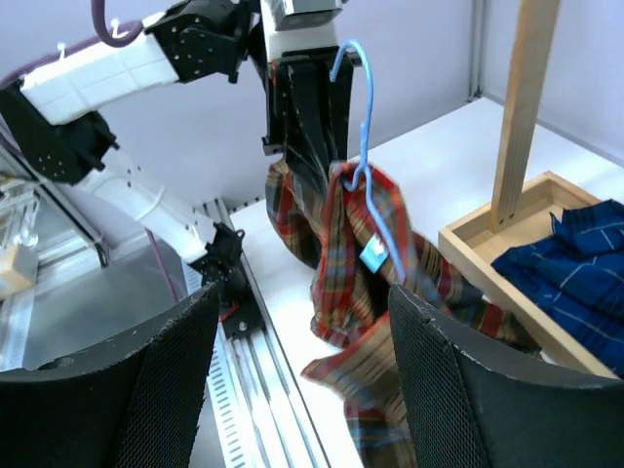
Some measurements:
The spot at pixel x=555, y=374 to the spot at pixel x=77, y=179, how far?
(A) 53 centimeters
(B) 86 centimeters
(C) 33 centimeters
(D) 21 centimeters
A
How far is the spot at pixel x=50, y=215 away from the spot at pixel x=274, y=450?
(A) 92 centimeters
(B) 173 centimeters
(C) 49 centimeters
A
How much deeper does the spot at pixel x=496, y=265 sit in the image than the spot at pixel x=77, y=179?
(A) 6 centimeters
(B) 14 centimeters
B
